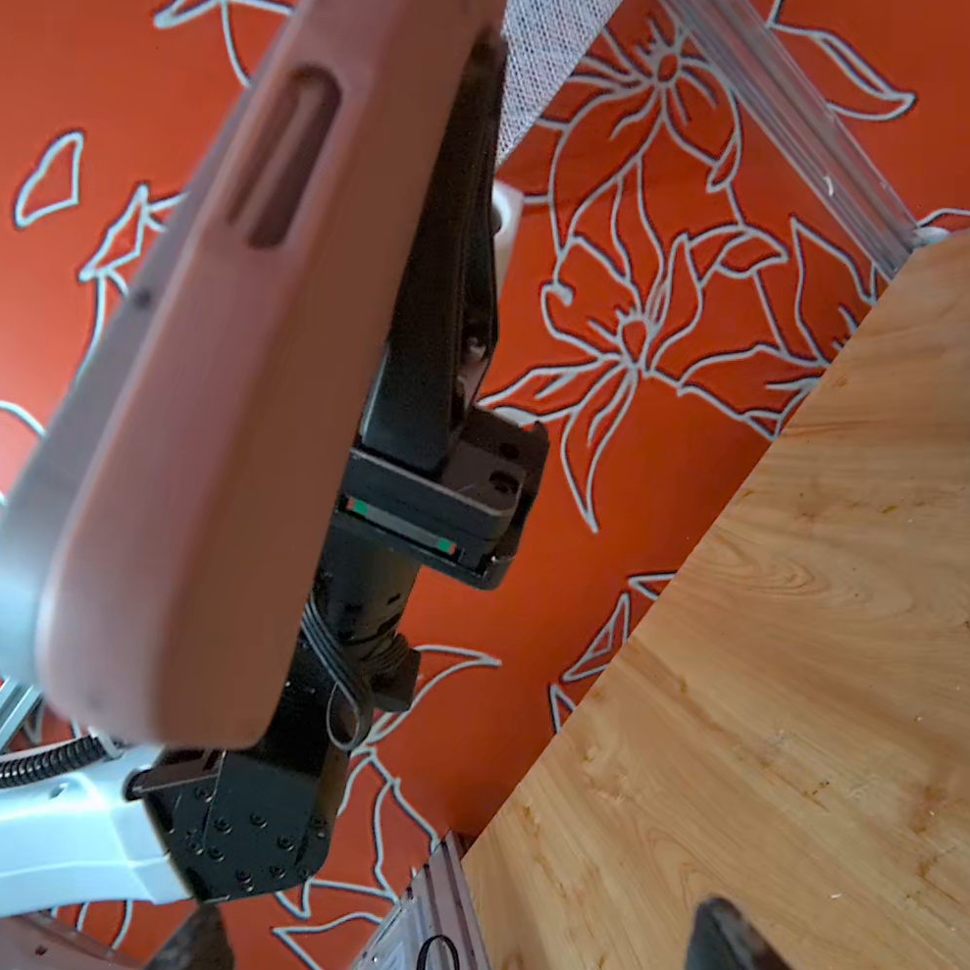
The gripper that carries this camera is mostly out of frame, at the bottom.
Left/right offset of the phone @ column 206, row 446 with respect to the end effector? -> left 2.0 cm
How far vertically does the phone @ column 206, row 446 sit from the gripper's forward line, in the gripper's own frame? -> up 7.1 cm
Camera-to-phone @ column 206, row 446 range? -> roughly 5.5 cm
